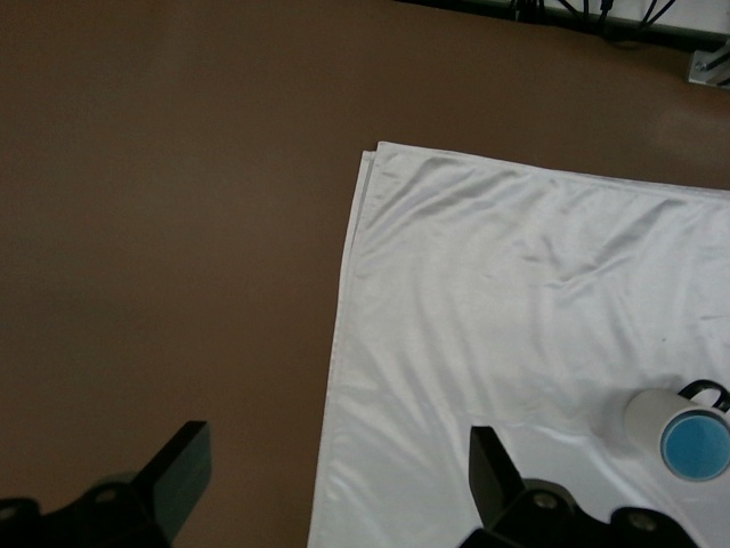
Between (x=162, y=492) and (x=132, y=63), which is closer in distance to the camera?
(x=162, y=492)

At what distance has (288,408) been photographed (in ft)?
2.036

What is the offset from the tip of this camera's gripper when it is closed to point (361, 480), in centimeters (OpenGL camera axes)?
(0.0, -22.0, -45.5)

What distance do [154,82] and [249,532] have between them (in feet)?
2.135

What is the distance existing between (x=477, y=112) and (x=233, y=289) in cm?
41.3

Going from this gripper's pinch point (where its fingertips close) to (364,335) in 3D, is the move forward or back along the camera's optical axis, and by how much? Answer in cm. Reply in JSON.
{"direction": "forward", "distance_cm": 44.6}

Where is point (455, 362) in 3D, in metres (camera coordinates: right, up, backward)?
(0.119, -0.114, -0.606)

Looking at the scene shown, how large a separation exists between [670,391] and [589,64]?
1.463 ft

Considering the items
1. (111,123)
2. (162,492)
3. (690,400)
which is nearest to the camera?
(162,492)

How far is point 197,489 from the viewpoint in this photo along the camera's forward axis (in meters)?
0.143

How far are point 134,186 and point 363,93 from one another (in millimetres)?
346

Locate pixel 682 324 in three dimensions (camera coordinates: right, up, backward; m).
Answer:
(0.423, -0.062, -0.590)

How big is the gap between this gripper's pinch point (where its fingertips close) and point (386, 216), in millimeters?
462

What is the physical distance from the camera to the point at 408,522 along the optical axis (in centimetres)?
61.8

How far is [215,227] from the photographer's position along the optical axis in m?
0.617

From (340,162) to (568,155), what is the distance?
12.09 inches

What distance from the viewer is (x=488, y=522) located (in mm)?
120

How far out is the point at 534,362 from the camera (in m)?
0.601

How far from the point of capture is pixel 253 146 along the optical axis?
2.000ft

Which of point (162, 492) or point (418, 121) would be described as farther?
point (418, 121)

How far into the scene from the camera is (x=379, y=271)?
1.989 feet

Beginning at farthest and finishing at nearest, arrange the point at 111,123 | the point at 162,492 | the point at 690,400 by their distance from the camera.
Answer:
1. the point at 111,123
2. the point at 690,400
3. the point at 162,492

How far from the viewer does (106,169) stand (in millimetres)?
619

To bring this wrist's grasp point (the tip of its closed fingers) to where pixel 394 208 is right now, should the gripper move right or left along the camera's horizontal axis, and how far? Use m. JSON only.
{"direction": "right", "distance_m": 0.045}

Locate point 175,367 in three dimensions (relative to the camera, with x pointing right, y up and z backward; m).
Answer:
(-0.275, -0.125, -0.625)

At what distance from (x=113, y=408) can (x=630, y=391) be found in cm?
72.4
